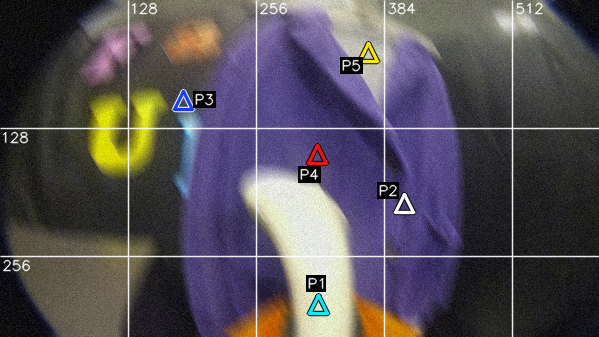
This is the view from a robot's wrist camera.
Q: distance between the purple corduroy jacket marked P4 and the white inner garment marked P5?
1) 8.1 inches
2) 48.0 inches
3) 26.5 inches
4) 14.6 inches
1)

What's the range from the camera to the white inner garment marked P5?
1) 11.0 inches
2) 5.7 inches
1)

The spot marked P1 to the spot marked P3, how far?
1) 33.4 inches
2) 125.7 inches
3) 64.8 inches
1)

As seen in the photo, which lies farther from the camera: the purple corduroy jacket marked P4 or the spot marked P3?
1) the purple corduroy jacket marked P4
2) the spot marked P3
2)

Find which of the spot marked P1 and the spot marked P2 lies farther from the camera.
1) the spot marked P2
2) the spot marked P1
1)

